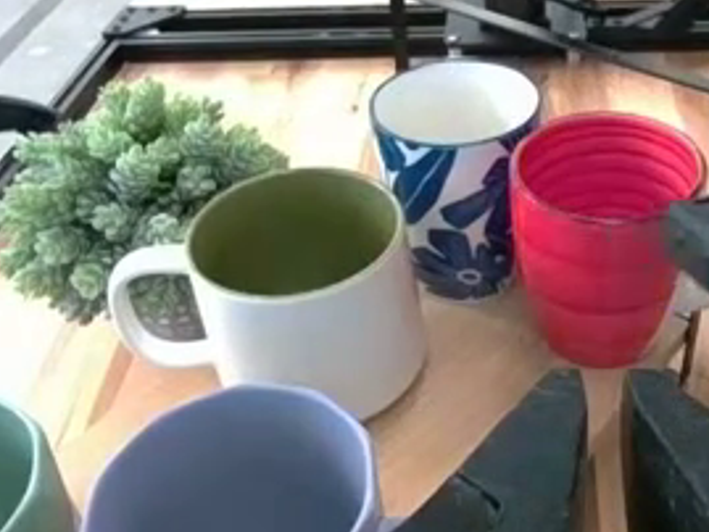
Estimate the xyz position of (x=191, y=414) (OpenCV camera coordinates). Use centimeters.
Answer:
(-5.3, 5.0, 30.6)

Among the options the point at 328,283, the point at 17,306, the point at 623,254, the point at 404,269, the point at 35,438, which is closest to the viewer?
the point at 35,438

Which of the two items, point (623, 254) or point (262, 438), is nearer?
point (262, 438)

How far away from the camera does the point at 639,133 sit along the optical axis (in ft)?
1.229

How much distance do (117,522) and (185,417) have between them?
0.127 feet

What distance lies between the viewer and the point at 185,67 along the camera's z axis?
2.722 ft

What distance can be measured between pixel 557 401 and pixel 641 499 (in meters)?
0.014

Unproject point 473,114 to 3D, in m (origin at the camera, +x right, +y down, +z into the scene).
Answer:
(0.060, -0.076, 0.425)

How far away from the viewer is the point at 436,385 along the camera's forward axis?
42.1 centimetres

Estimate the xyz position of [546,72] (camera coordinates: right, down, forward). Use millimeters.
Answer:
(169, -171, 735)

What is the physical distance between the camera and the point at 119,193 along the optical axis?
1.516 feet

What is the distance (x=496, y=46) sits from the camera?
0.750 m

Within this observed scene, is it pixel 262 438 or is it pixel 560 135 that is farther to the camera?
pixel 560 135

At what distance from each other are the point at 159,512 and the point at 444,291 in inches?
7.90

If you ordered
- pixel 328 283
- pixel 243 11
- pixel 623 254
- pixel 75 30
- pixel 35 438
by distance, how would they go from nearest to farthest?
pixel 35 438 < pixel 623 254 < pixel 328 283 < pixel 243 11 < pixel 75 30

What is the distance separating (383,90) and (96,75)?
44.8 centimetres

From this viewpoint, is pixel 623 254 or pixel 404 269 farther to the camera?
pixel 404 269

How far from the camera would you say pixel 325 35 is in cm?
81.6

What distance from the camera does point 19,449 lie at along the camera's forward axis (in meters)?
0.323

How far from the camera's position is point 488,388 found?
41.5 cm

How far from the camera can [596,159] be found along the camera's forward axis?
389 millimetres

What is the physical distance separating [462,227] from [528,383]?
83mm

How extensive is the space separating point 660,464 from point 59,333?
0.527m
